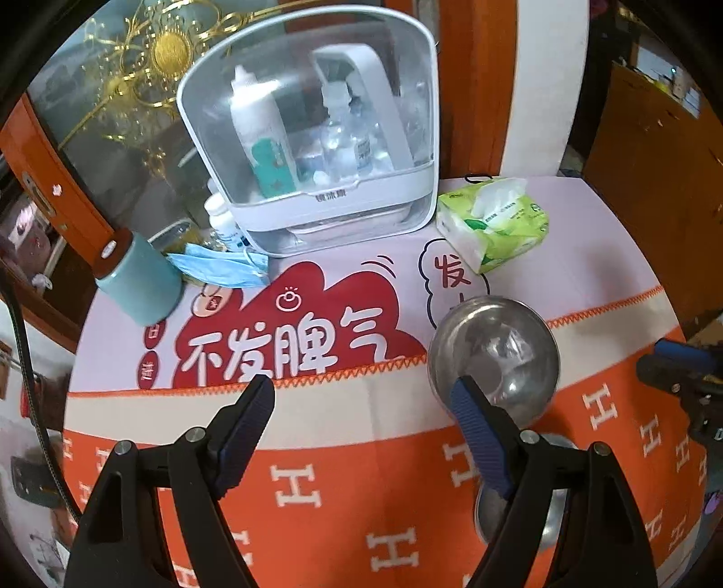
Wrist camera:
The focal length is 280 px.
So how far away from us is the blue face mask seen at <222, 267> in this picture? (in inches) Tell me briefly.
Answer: The distance from the camera to the blue face mask seen at <222, 267> is 13.4 inches.
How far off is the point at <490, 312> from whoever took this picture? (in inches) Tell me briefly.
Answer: In this image, the depth of the point at <490, 312> is roughly 8.9 inches.
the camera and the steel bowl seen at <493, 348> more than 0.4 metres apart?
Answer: nope
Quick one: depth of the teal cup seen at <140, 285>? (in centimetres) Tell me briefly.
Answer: The teal cup seen at <140, 285> lies at roughly 30.1 centimetres from the camera.
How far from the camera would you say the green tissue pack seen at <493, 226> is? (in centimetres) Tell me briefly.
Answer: The green tissue pack seen at <493, 226> sits 28.9 centimetres from the camera.
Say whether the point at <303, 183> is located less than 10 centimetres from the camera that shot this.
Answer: nope
